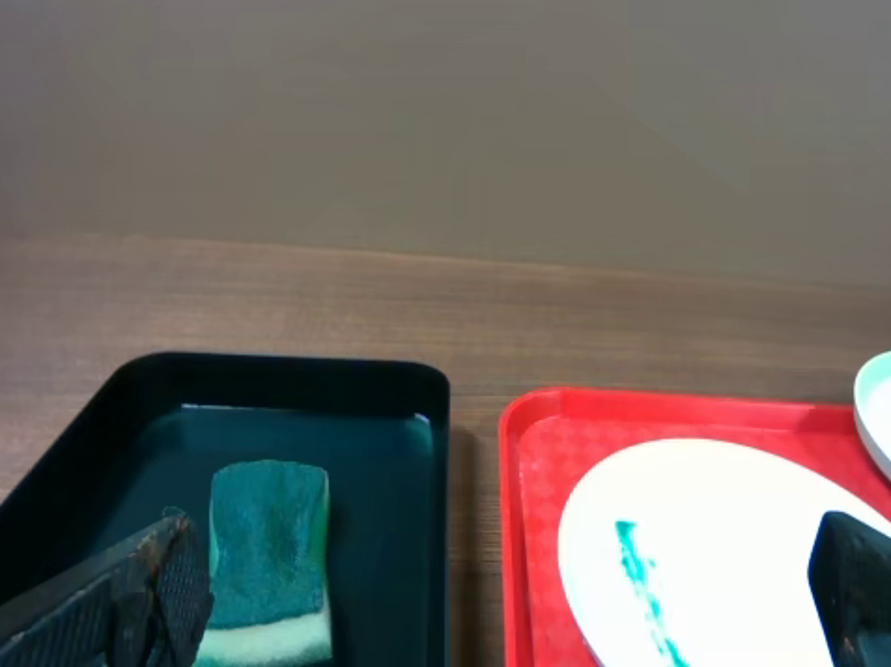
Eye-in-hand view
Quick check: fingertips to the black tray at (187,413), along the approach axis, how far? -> 22.9 cm
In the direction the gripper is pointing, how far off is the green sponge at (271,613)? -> 8.7 cm
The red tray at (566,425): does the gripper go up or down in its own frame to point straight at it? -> down
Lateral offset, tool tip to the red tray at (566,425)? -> right: 3.6 cm
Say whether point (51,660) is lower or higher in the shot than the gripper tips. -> lower
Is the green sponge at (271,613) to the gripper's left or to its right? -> left
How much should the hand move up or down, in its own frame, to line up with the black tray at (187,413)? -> down: 12.9 cm
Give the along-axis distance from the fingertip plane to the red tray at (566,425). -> 25.4 cm
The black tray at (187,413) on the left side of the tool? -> yes
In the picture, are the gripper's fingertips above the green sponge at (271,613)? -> yes
